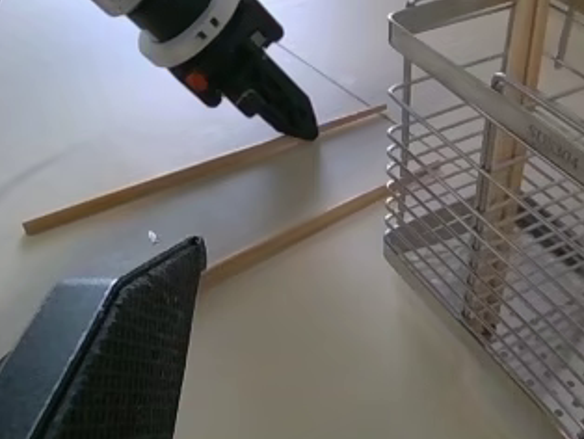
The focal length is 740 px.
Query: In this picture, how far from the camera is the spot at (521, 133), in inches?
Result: I'd estimate 8.9 in.
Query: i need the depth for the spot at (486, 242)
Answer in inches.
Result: It's about 12.3 in away.
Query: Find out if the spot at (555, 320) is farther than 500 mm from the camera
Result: No
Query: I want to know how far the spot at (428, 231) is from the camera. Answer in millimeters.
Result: About 373 mm from the camera.
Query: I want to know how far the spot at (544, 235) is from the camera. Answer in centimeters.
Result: It's 36.2 cm away.
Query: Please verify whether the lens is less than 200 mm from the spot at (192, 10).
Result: No
